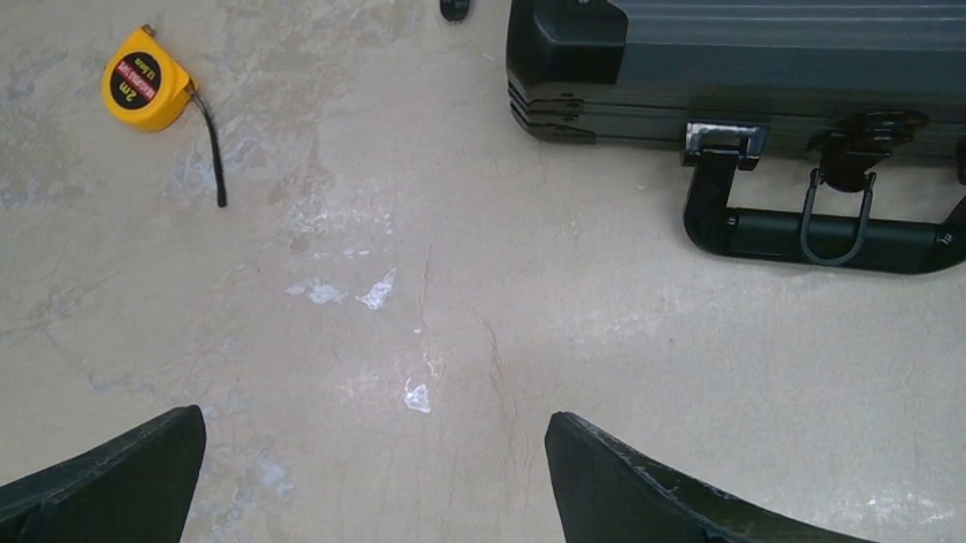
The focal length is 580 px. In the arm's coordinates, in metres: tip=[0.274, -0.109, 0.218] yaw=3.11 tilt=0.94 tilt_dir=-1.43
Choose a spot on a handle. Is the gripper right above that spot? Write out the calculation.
Handle: pixel (904, 247)
Spot straight below the gripper: (471, 393)
Error right in the image ~ 0.218 m
Error up in the image ~ 0.075 m
Image right, in the arm's axes = (cos(yaw), sin(yaw)) = (cos(3.11), sin(3.11)) = (-1.000, 0.032)
Image up, in the arm's axes = (-sin(yaw), cos(yaw)) = (-0.032, -1.000)
Move = error right * image right + error up * image up = 0.218 * (-1.000, 0.032) + 0.075 * (-0.032, -1.000) = (-0.220, -0.068) m
New position = tip + move = (0.274, -0.109) + (-0.220, -0.068) = (0.054, -0.177) m
Distance to move = sqrt((-0.220)**2 + (-0.068)**2) = 0.230 m
Lined up (within 0.02 m)? 0.230 >= 0.02, so no
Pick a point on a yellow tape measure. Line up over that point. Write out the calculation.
Yellow tape measure: pixel (147, 84)
Spot straight below the gripper: (471, 393)
Error right in the image ~ -0.212 m
Error up in the image ~ 0.205 m
Image right, in the arm's axes = (cos(yaw), sin(yaw)) = (cos(3.11), sin(3.11)) = (-1.000, 0.032)
Image up, in the arm's axes = (-sin(yaw), cos(yaw)) = (-0.032, -1.000)
Move = error right * image right + error up * image up = -0.212 * (-1.000, 0.032) + 0.205 * (-0.032, -1.000) = (0.205, -0.212) m
New position = tip + move = (0.274, -0.109) + (0.205, -0.212) = (0.479, -0.321) m
Distance to move = sqrt(0.205**2 + (-0.212)**2) = 0.295 m
Lined up to begin with (within 0.02 m)? 0.295 >= 0.02, so no
